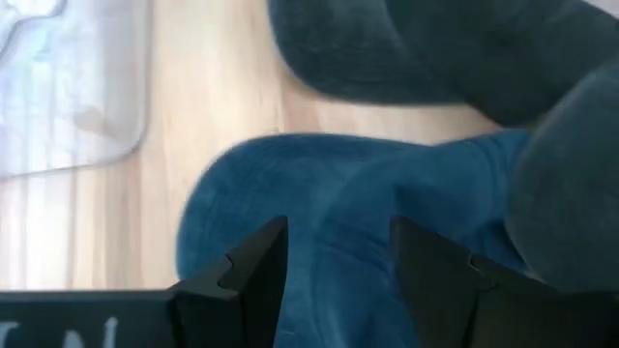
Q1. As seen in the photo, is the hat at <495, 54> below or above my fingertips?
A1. above

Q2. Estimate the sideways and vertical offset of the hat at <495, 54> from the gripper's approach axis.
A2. 9.5 cm right, then 6.1 cm up

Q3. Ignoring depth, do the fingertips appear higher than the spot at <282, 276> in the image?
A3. yes

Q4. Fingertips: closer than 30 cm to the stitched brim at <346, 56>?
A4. yes

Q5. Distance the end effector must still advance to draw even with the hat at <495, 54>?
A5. 9.5 cm

